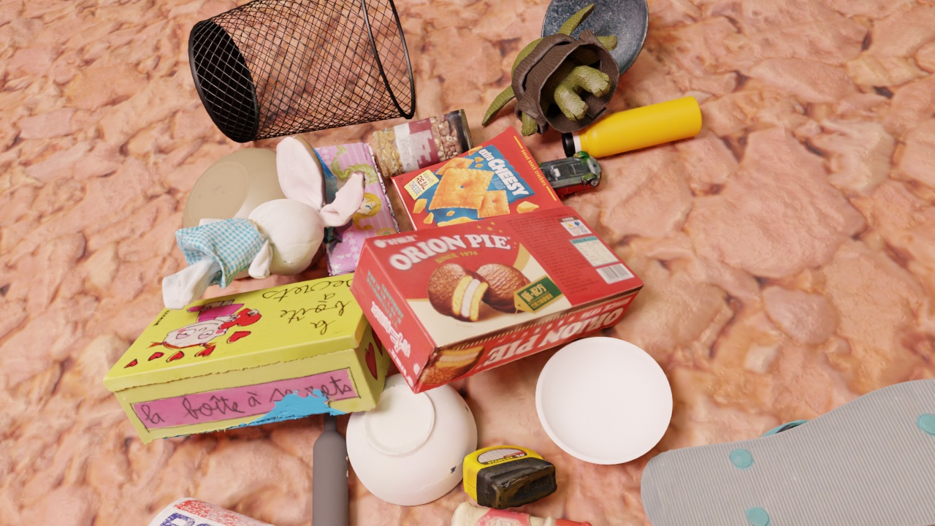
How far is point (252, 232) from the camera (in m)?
0.576
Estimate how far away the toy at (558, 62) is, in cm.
73.2
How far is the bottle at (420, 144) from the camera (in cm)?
75.3
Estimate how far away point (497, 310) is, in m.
0.540
